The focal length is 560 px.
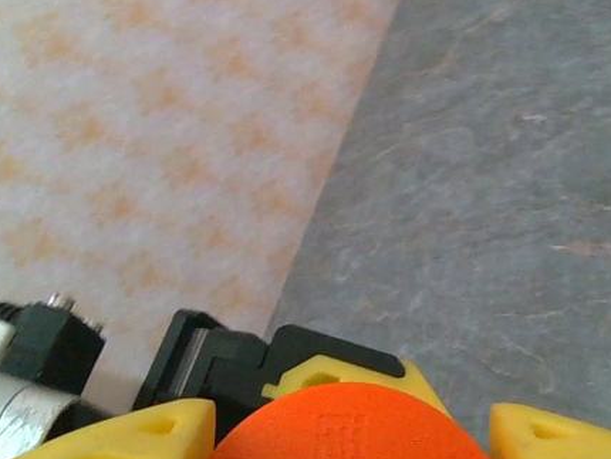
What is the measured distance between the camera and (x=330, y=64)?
29.75 inches

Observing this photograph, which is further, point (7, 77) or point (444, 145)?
point (7, 77)

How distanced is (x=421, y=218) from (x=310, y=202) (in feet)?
0.92

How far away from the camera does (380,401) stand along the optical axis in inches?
3.24

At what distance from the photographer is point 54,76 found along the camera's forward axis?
62.3 cm

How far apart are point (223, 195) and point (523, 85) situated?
40.7 cm

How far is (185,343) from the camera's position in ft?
0.65

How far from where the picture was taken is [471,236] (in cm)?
47.0

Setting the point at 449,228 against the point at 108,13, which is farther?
the point at 108,13

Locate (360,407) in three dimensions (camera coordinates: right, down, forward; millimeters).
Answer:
(8, 26, 82)

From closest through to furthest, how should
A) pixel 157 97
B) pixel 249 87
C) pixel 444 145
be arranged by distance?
pixel 444 145, pixel 157 97, pixel 249 87

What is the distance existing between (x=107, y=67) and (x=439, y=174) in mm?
392

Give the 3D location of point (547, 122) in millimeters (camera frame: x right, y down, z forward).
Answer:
(198, -87, 435)

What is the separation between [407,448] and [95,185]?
25.53 inches

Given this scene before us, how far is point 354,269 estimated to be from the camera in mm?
600

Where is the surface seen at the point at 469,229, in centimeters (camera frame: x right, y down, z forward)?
(14.3, 0.0, 47.4)

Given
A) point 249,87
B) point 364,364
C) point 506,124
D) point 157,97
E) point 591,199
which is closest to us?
point 364,364

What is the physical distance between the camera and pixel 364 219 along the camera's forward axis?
61.3 centimetres

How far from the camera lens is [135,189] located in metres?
0.69

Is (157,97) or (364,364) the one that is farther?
(157,97)

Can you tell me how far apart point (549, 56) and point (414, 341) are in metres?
0.28

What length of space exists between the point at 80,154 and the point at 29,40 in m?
0.13

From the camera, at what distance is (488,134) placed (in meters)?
0.49
